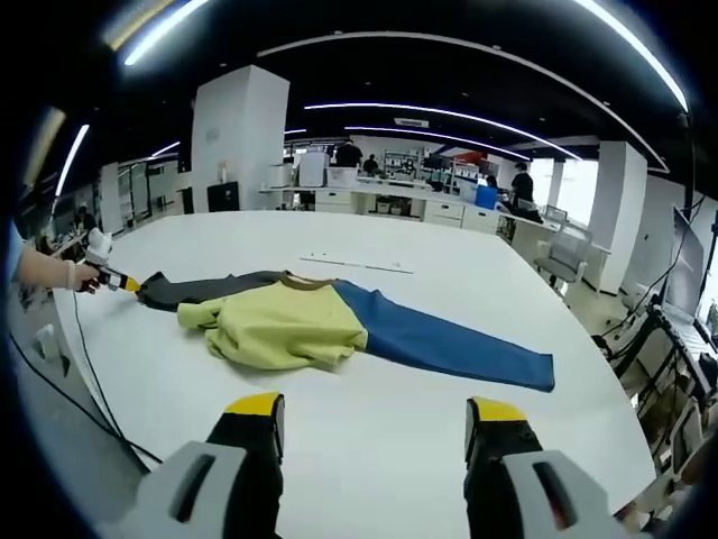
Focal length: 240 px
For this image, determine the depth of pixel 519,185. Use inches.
137.1

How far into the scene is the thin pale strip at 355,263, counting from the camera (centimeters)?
59.0

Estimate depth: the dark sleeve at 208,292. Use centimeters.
41.2

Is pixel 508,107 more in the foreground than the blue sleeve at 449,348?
no

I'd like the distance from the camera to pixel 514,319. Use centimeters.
41.4

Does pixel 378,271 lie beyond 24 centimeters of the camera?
yes

